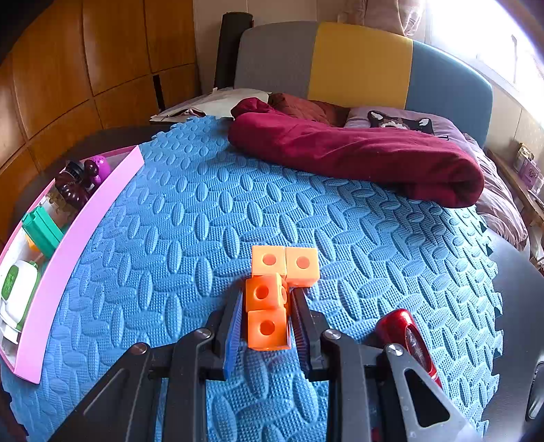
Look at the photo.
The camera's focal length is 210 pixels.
Q1. The dark red blanket at <358, 152>: less than 49 centimeters from camera? True or false?
A1. true

Q2. The blue foam mat at <189, 238>: less than 30 centimeters from camera? True or false?
A2. true

Q3. The surface at <250, 204>: less than 8.4 centimeters from camera? True or false?
A3. false

Q4. The surface at <106, 218>: less than 39 centimeters from camera? True or false?
A4. true

Q5. The surface at <355, 245>: less than 30 centimeters from camera? True or false?
A5. true

Q6. The surface at <336, 336>: less than 4 centimeters from camera? True or false?
A6. false

